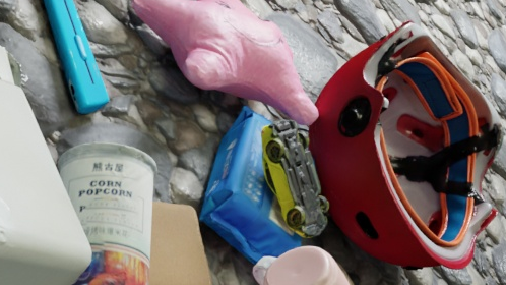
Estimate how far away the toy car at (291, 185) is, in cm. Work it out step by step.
Edge pixels: (276, 120), (311, 238)
True span ≈ 10.6 cm
Span in the image = √((311 - 276)² + (238 - 120)²) = 123 px
Focal length ≈ 930 px
Distance from the camera = focal length · true span / span in the image = 930 · 10.6 / 123 = 80.1 cm
